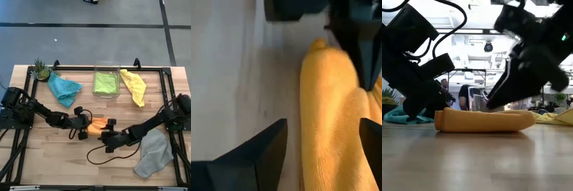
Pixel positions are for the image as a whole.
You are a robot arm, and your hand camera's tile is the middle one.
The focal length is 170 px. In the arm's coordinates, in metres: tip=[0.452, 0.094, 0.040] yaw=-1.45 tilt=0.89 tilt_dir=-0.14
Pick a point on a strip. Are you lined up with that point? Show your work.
Strip: pixel (321, 124)
Spot straight below the gripper: (313, 134)
Error right in the picture ≈ 0.006 m
Error up in the picture ≈ 0.007 m
Picture right, in the arm's axes = (cos(yaw), sin(yaw)) = (cos(-1.45), sin(-1.45)) = (0.121, -0.993)
Picture up, in the arm's axes = (-sin(yaw), cos(yaw)) = (0.993, 0.121)
Move = error right × picture right + error up × picture up = 0.006 × (0.121, -0.993) + 0.007 × (0.993, 0.121) = (0.008, -0.005) m
Goal = tip + move = (0.452, 0.094) + (0.008, -0.005) = (0.460, 0.089) m
Distance to move = √(0.008² + (-0.005)²) = 0.009 m
Lined up (within 0.02 m)? 0.009 < 0.02, so yes
